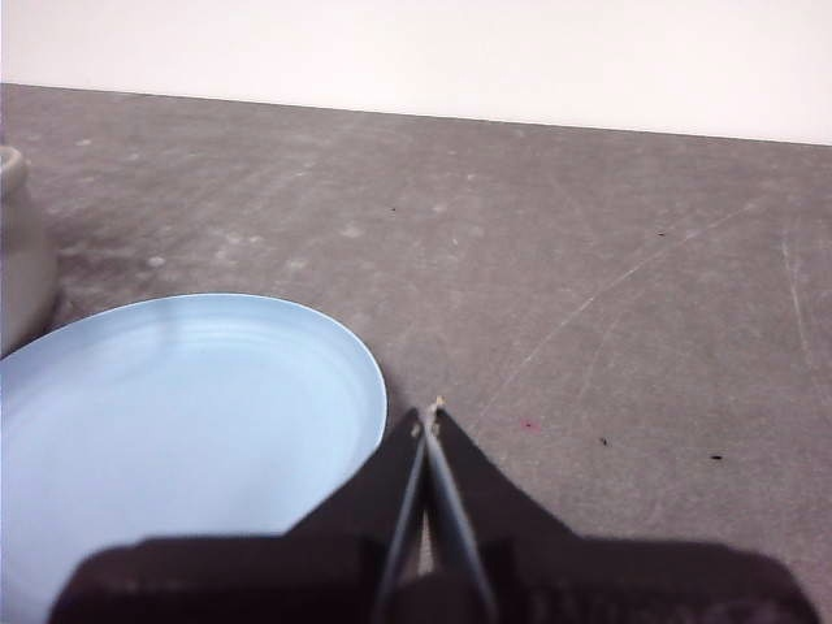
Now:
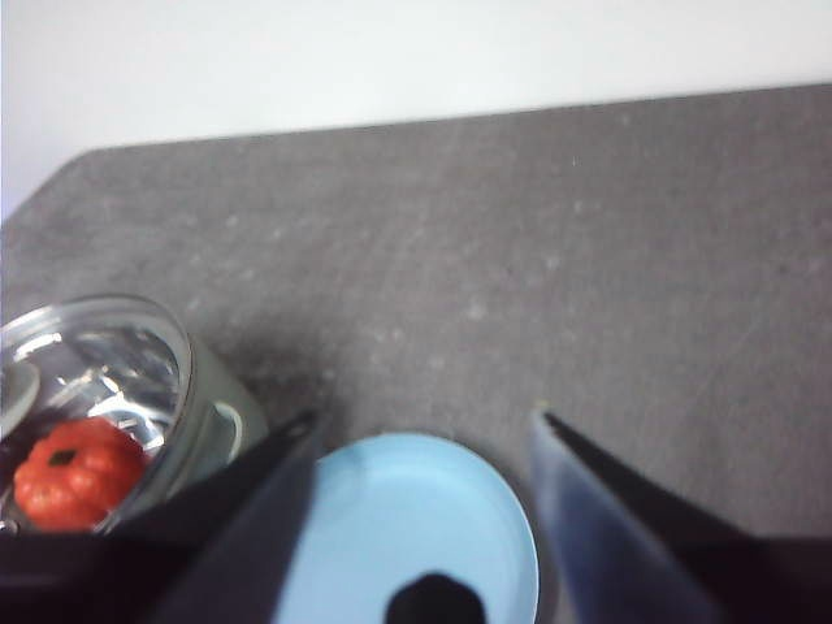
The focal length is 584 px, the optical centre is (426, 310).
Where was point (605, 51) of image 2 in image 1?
[508, 71]
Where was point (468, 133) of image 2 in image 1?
[369, 121]
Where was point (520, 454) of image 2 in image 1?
[379, 342]
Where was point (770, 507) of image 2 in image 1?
[655, 400]
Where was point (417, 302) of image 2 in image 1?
[286, 219]
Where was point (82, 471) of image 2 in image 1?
out of view
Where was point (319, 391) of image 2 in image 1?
[139, 274]
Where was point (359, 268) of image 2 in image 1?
[224, 189]
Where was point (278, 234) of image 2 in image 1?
[136, 156]
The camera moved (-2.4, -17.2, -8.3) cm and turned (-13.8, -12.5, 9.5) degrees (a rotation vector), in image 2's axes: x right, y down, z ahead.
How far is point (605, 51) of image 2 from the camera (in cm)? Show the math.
Match in image 1: (508, 71)
Lens distortion: small
With the camera's turn undone = (508, 71) rotated by (13.8, 12.5, -9.5) degrees = (604, -160)
Parallax in y = -160 - 51 = -211 px
Pixels from centre = -160 - 310 = -470 px
Depth = (focal length * move down - pixels from centre * move ahead) / parallax = (584 * (-17.2) - (-470) * (-8.3)) / (-211) = (-10044.8 - 3901) / (-211) = -13945.8 / (-211) = 66.1 cm
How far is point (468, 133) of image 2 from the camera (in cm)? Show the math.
Match in image 1: (369, 121)
Lens distortion: small
With the camera's turn undone = (369, 121) rotated by (13.8, 12.5, -9.5) degrees = (451, -47)
Parallax in y = -47 - 133 = -180 px
Pixels from centre = -47 - 310 = -357 px
Depth = (focal length * move down - pixels from centre * move ahead) / parallax = (584 * (-17.2) - (-357) * (-8.3)) / (-180) = (-10044.8 - 2963.1) / (-180) = -13007.9 / (-180) = 72.3 cm
